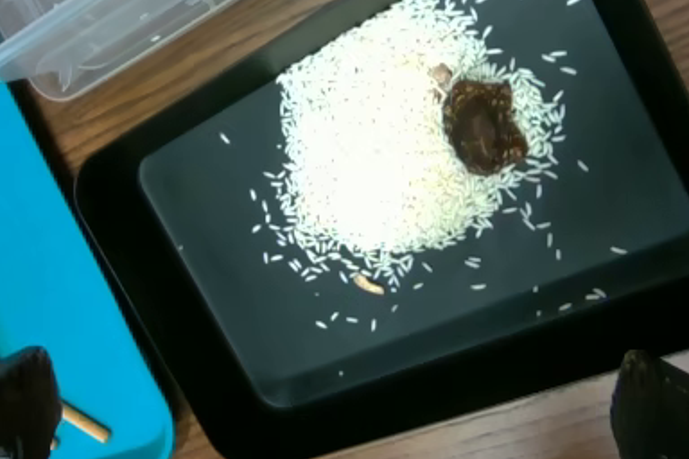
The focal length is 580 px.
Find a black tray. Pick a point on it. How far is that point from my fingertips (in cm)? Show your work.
Where the fingertips would meet: pixel (331, 382), depth ≈ 9.5 cm
Black tray: pixel (298, 391), depth ≈ 33.2 cm
Forward = object depth - fingertip depth = 33.2 - 9.5 = 23.7 cm
Right of the fingertips ≈ -1.9 cm
Down from the fingertips ≈ 9.3 cm
Distance = √(forward² + right² + down²) = √(23.7² + (-1.9)² + 9.3²) = 25.5 cm
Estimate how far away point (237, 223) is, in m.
0.317
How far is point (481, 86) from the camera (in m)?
0.261
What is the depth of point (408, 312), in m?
0.300
